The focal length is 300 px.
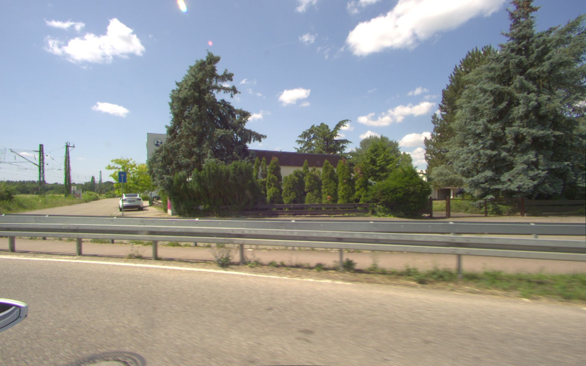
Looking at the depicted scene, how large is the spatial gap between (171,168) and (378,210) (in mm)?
11710

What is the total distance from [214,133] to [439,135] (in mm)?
30361

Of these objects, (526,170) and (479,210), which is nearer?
(526,170)

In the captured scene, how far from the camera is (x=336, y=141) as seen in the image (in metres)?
40.6

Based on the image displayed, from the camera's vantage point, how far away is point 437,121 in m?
38.1

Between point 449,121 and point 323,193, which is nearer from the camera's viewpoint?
point 323,193

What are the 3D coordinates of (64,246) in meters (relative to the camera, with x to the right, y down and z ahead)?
(-6.06, 1.49, 7.93)

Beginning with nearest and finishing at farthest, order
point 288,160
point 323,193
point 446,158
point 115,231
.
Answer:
point 115,231 < point 323,193 < point 288,160 < point 446,158

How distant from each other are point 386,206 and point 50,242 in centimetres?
1384

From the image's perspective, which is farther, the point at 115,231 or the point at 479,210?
the point at 479,210

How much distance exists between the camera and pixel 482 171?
20.8 metres

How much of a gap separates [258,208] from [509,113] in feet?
56.8

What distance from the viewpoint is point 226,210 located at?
16.4 metres

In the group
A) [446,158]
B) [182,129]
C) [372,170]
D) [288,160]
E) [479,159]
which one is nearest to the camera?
[182,129]

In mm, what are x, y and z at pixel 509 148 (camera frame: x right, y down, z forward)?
(13708, -2468, 18999)

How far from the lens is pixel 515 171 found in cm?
1838

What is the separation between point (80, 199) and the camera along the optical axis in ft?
190

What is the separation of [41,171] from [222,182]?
152ft

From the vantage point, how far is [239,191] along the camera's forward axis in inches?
627

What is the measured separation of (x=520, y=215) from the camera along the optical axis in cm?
1788

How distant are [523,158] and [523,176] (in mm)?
1065

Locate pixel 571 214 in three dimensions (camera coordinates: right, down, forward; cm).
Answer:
(1723, 157, 1856)

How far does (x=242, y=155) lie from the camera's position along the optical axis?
22842 mm
